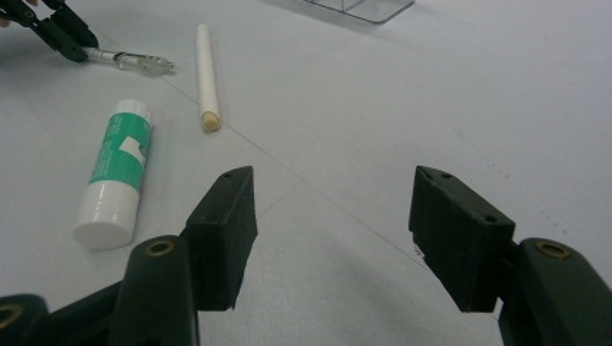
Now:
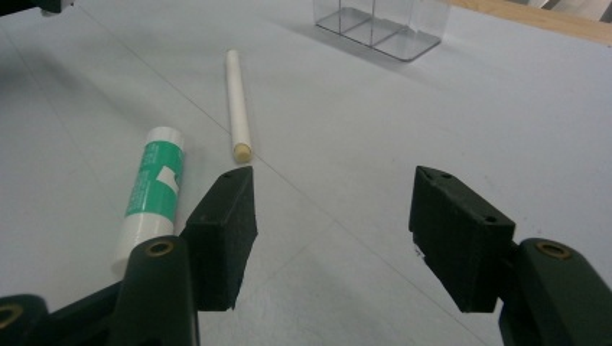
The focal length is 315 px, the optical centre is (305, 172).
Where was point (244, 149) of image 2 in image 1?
[211, 117]
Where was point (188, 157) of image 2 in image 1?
[156, 130]
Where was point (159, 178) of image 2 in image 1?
[122, 147]
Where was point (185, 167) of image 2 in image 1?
[153, 140]
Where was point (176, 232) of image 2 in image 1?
[144, 201]
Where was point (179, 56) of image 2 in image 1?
[150, 36]
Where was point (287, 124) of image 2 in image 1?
[257, 92]
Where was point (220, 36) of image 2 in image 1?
[191, 14]
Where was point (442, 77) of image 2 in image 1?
[415, 36]
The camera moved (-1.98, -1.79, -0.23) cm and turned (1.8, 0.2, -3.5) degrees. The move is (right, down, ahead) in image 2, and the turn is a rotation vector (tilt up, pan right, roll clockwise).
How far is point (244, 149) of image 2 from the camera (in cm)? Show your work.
In image 1: (211, 117)
Lens distortion: small
Corrected for the turn = (211, 117) rotated by (-1.8, -0.2, 3.5) degrees = (214, 121)
Shift in x = 214 - 244 = -30 px
Pixels from centre = 214 - 305 = -91 px
Depth = (focal length * move right - pixels from centre * move ahead) / shift = (315 * (-1.98) - (-91) * (-0.23)) / (-30) = (-623.7 - 20.93) / (-30) = -644.63 / (-30) = 21.5 cm
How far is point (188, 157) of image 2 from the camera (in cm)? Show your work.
In image 1: (156, 130)
Lens distortion: small
Corrected for the turn = (156, 130) rotated by (-1.8, -0.2, 3.5) degrees = (158, 131)
Shift in x = 158 - 188 = -30 px
Pixels from centre = 158 - 305 = -147 px
Depth = (focal length * move right - pixels from centre * move ahead) / shift = (315 * (-1.98) - (-147) * (-0.23)) / (-30) = (-623.7 - 33.81) / (-30) = -657.51 / (-30) = 21.9 cm
